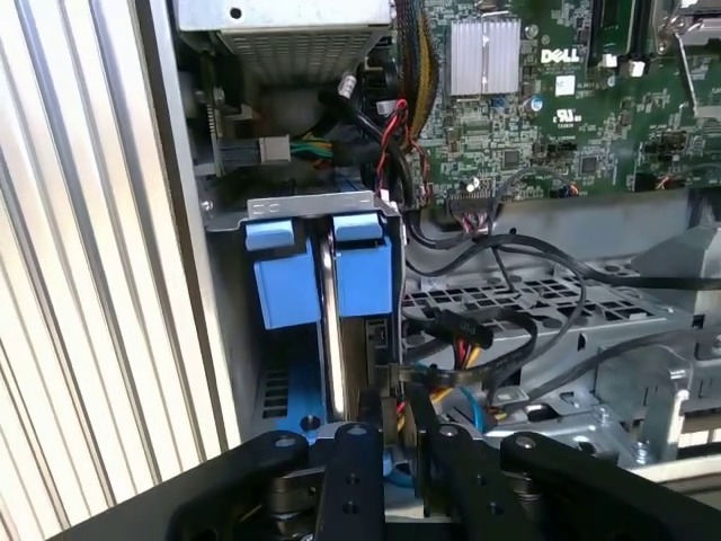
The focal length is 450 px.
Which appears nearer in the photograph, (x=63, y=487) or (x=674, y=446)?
(x=674, y=446)

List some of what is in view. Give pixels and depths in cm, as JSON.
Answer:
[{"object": "disk", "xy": [329, 339], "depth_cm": 18.2}]

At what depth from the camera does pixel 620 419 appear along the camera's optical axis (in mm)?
245

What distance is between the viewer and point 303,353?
0.951ft

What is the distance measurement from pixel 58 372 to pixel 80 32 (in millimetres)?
237

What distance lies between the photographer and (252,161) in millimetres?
167

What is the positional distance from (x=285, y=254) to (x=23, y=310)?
0.868 feet

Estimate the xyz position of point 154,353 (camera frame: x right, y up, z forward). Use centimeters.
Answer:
(-15.8, -5.9, 33.8)

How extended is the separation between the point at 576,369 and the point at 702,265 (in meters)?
0.094

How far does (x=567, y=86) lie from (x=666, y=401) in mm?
203

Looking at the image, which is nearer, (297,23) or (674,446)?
(297,23)

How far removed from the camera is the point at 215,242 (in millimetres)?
152

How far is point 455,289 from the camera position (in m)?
0.325

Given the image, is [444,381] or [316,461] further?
[444,381]

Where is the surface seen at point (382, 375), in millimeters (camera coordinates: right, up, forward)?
(9, -41, 184)

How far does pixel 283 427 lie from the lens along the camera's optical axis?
21.9cm

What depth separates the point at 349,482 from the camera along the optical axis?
0.087 meters

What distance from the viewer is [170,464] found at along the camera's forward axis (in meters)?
0.372
